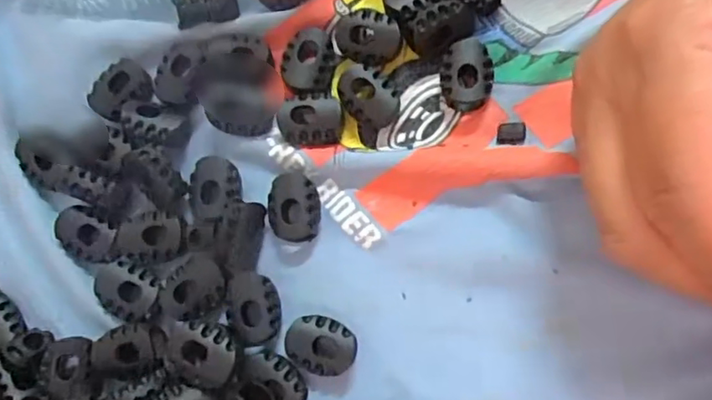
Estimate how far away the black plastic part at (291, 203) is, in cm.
19.0
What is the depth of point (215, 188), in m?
0.190
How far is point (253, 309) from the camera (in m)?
0.181
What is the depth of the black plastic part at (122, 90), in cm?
20.2
